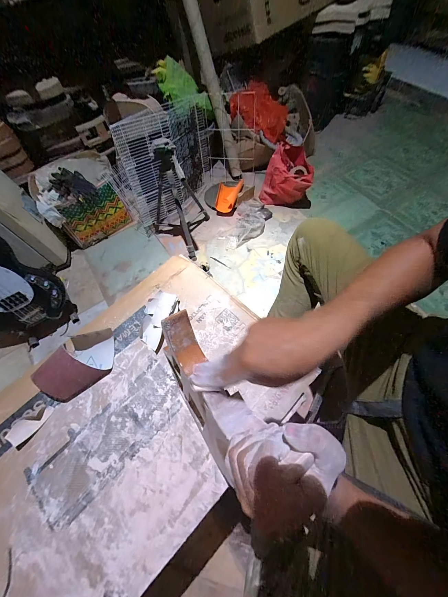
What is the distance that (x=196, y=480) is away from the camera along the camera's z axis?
20.16 inches

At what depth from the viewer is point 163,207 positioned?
130.4 centimetres

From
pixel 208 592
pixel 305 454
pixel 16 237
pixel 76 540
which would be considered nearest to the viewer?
pixel 305 454

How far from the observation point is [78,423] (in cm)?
56.6

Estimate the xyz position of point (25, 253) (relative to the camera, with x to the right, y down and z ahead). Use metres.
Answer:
(-0.923, -0.210, 1.120)

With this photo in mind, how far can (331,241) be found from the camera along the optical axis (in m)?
0.565

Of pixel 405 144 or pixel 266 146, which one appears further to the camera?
pixel 405 144

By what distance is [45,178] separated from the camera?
121.8 centimetres

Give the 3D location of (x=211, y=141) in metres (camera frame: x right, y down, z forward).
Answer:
(-0.075, -0.918, 1.403)

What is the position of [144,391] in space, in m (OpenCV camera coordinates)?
(-0.198, 0.229, 0.595)

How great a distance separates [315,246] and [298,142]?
4.178 feet

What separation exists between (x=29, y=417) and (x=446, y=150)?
8.292ft

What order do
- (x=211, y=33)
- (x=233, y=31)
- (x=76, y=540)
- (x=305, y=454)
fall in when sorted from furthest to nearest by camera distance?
1. (x=211, y=33)
2. (x=233, y=31)
3. (x=76, y=540)
4. (x=305, y=454)

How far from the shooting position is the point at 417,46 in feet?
5.836

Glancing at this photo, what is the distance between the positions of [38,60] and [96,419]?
60.72 inches

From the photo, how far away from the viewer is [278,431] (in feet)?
0.763

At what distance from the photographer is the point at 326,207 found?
144.9cm

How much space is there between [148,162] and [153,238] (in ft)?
1.348

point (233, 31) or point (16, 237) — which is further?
point (233, 31)

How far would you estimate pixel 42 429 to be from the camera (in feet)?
1.837

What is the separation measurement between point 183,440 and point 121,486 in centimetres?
15.2

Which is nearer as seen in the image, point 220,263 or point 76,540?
point 76,540

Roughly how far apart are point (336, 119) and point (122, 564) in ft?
8.811
